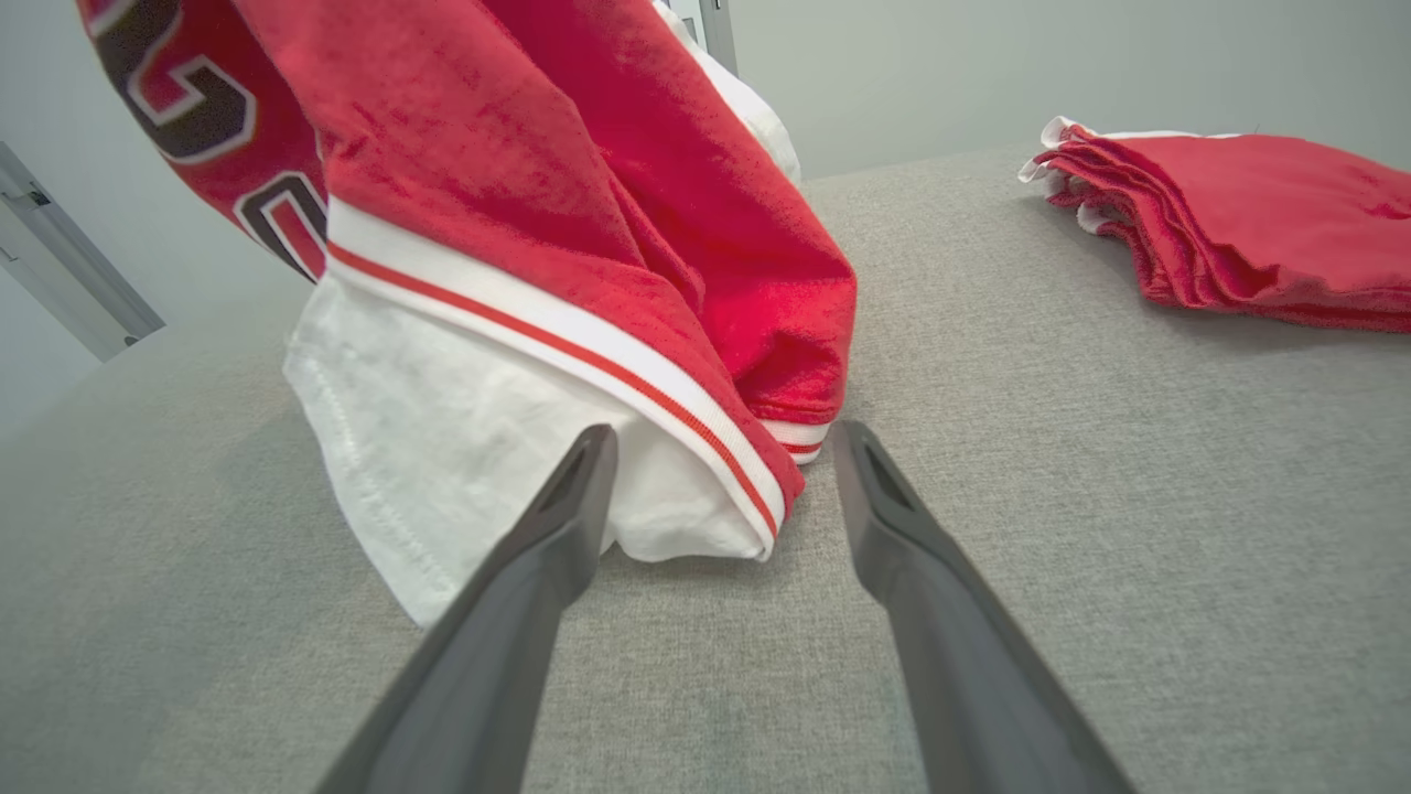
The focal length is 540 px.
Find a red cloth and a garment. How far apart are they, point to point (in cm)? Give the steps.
Red cloth: pixel (1261, 218), depth ≈ 21.0 cm
Garment: pixel (590, 274), depth ≈ 14.7 cm
Gap across the image ≈ 26.0 cm
Depth gap = 21.0 − 14.7 = 6.3 cm
Straight-line distance = √(gap across the image² + depth gap²) = √(26.0² + 6.3²) = 26.8 cm
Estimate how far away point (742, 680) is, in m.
0.16
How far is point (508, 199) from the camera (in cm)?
13.9
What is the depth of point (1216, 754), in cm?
12.6
